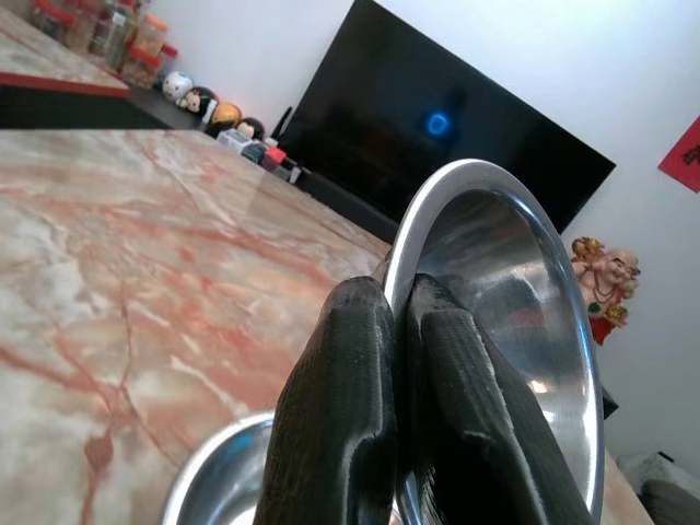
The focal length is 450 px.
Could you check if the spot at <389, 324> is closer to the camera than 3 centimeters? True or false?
False
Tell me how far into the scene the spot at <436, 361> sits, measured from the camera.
Around 6.6 centimeters
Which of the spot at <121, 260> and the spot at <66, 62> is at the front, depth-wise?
The spot at <121, 260>
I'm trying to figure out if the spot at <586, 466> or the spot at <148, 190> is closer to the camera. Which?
The spot at <586, 466>
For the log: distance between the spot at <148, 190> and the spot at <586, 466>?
Around 54.5 centimeters
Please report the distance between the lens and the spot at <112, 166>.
Around 56.2 centimeters
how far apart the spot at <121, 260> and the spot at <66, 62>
Around 67.7 centimeters
